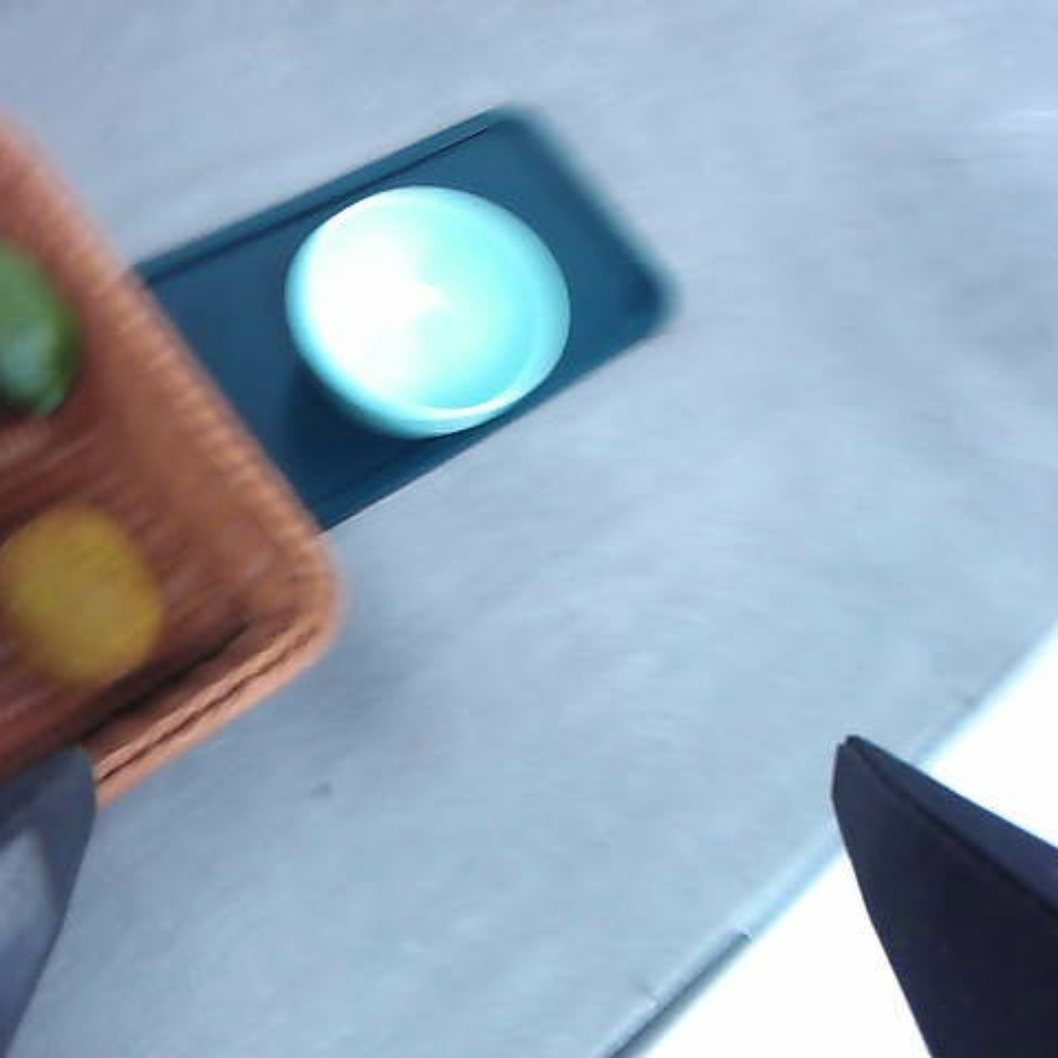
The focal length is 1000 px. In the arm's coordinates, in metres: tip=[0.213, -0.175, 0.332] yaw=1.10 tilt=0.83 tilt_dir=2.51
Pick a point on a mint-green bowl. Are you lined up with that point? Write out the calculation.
Mint-green bowl: pixel (424, 307)
Spot straight below the gripper: (339, 948)
Offset right in the image: about 0.025 m
Offset up in the image: about 0.299 m
Image right, in the arm's axes = (cos(yaw), sin(yaw)) = (cos(1.10), sin(1.10)) = (0.454, 0.891)
Image up, in the arm's axes = (-sin(yaw), cos(yaw)) = (-0.891, 0.454)
Move = offset right * image right + offset up * image up = 0.025 * (0.454, 0.891) + 0.299 * (-0.891, 0.454) = (-0.255, 0.158) m
Goal = tip + move = (0.213, -0.175) + (-0.255, 0.158) = (-0.042, -0.017) m
Length of the move = sqrt((-0.255)^2 + 0.158^2) = 0.300 m
Lined up (within 0.02 m)? 0.300 >= 0.02, so no
